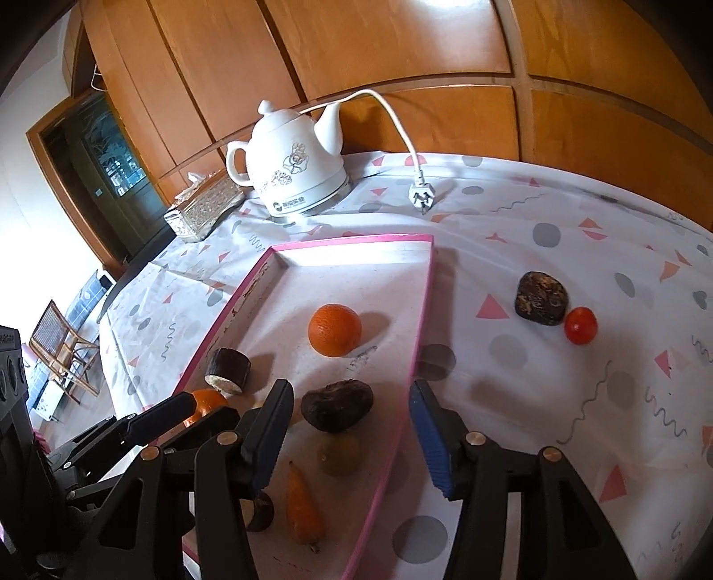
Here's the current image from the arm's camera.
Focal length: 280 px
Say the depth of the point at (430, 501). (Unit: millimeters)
123 millimeters
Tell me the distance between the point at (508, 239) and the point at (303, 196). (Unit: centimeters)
28.2 centimeters
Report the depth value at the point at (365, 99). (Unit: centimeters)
34.8 centimeters
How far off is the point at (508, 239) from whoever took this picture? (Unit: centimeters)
22.7 centimeters
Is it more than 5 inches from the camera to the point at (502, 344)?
yes
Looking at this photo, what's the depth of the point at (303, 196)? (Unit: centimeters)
37.2 centimeters
